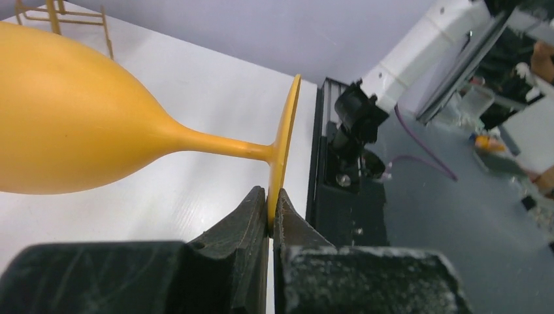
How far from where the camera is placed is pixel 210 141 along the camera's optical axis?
13.0 centimetres

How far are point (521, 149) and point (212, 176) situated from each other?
2.92 metres

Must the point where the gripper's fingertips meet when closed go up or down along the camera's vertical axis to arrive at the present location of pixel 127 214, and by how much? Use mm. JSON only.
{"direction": "down", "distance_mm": 57}

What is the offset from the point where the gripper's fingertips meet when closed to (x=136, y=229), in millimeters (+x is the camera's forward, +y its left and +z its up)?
(222, 185, -74)

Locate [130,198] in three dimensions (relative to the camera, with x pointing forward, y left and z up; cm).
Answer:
(40.0, 21.2, -5.4)

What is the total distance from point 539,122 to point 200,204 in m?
2.96

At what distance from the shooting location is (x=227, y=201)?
1.449 feet

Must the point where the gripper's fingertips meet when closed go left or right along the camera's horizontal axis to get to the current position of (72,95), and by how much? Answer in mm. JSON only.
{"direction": "left", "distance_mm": 77}

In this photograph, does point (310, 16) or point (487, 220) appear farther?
point (310, 16)

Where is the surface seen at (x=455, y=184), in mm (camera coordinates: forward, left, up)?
(642, -400, -54)

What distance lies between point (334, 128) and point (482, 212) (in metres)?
0.36

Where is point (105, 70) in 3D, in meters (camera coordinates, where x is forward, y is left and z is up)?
(0.122, 0.076, 0.039)

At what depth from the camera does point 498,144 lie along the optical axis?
2.589ft

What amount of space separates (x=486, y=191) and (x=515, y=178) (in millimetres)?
157

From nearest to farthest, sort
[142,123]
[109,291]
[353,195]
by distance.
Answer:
[109,291], [142,123], [353,195]

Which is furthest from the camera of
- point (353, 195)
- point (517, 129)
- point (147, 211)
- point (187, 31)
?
point (517, 129)

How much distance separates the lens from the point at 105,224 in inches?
14.33

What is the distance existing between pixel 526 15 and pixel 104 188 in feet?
2.86

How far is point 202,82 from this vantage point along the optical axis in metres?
0.64

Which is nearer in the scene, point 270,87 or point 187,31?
point 270,87

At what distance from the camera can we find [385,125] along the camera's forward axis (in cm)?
73.1

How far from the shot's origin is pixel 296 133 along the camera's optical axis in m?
0.61

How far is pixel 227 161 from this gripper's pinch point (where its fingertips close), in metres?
0.36

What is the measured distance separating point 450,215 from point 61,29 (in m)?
0.92

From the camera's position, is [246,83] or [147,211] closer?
[147,211]

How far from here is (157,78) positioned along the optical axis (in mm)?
601

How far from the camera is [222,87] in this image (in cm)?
65.0
